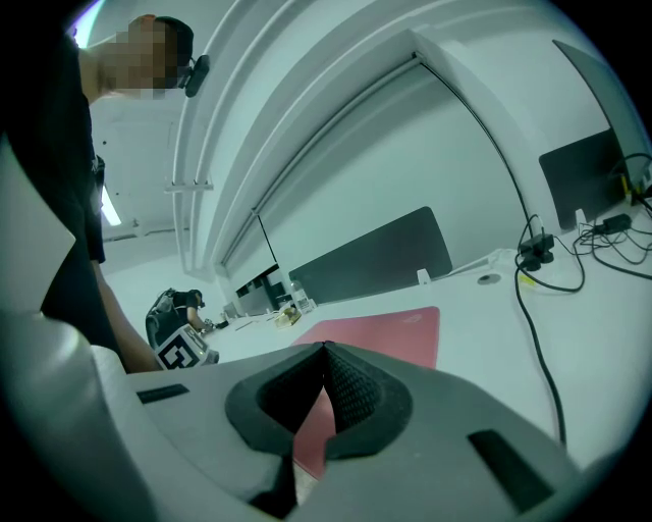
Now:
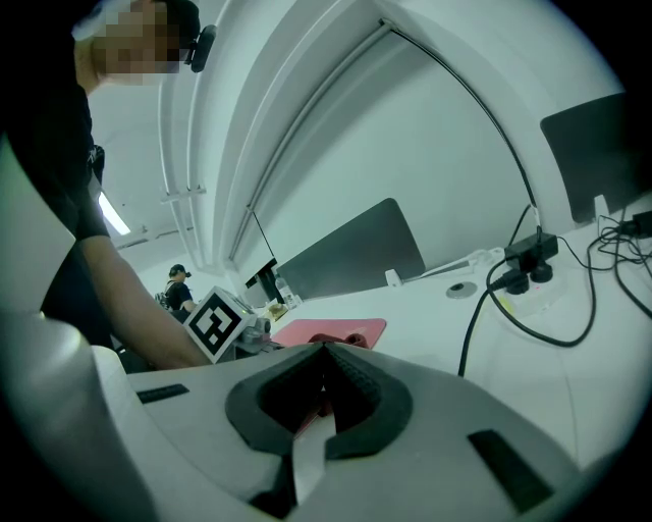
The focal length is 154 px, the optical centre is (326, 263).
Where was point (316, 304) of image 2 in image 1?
[337, 306]
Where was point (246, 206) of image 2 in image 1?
[251, 209]
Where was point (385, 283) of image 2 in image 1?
[416, 282]
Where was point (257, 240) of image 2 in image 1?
[258, 244]
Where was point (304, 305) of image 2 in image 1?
[320, 309]
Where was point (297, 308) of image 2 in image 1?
[314, 312]
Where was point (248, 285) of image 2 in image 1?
[239, 293]
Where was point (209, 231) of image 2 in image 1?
[205, 233]
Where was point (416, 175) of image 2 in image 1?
[433, 192]
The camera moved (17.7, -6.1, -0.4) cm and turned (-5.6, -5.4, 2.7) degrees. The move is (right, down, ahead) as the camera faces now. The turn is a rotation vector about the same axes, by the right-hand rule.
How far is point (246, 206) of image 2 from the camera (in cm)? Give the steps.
Same point in image 1: (251, 209)
Lens distortion: too large to triangulate
Estimated depth ≈ 147.2 cm
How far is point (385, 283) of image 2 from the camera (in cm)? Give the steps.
Same point in image 1: (416, 282)
Lens distortion: too large to triangulate
Estimated depth ≈ 49.4 cm
